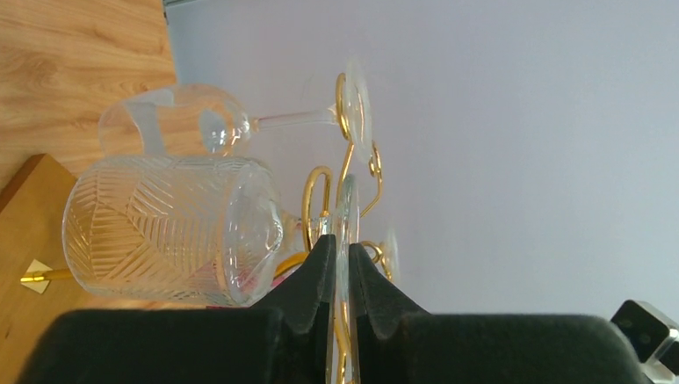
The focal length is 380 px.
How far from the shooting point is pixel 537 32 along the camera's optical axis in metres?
0.574

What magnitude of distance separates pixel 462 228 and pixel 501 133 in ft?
0.566

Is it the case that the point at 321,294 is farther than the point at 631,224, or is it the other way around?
the point at 631,224

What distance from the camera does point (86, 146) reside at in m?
0.445

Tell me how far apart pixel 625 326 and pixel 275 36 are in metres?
0.624

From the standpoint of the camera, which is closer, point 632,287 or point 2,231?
point 2,231

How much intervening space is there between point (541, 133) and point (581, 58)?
0.396 ft

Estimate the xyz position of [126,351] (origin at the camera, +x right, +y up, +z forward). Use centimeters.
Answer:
(-1.8, -1.3, 3.1)

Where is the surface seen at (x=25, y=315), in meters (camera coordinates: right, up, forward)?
(-0.284, -0.111, 0.339)

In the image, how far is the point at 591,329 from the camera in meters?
0.032

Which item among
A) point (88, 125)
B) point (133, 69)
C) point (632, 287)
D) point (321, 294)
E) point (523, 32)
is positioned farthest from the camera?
point (632, 287)

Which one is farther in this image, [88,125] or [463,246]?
[463,246]

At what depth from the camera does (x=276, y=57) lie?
0.662 m

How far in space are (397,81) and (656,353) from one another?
484 millimetres

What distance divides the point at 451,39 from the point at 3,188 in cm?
60.0

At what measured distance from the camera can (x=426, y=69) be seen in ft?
2.028

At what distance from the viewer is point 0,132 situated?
35.5cm

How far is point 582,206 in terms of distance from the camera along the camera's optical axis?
608mm

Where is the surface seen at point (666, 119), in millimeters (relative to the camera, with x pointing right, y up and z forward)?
(490, 108, 559)

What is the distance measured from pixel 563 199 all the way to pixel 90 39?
0.716 metres

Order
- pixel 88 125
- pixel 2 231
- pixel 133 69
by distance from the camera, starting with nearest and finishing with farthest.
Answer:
1. pixel 2 231
2. pixel 88 125
3. pixel 133 69

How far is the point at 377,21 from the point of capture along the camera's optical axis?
2.030ft

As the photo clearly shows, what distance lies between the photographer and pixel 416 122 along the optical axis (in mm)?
638
